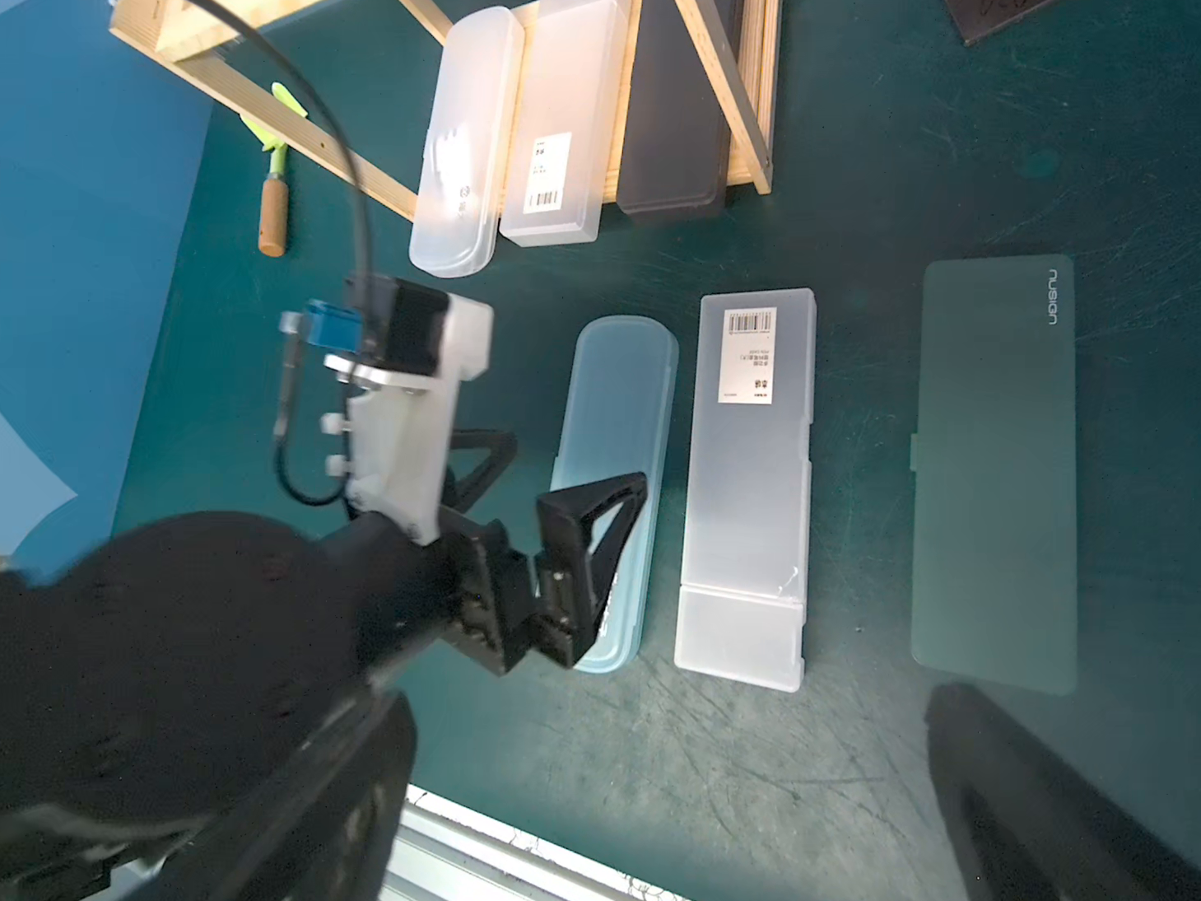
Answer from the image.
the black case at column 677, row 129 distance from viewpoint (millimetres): 365
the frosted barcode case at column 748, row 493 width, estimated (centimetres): 7.1
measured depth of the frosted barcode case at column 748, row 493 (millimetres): 323
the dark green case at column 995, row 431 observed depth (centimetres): 28.3
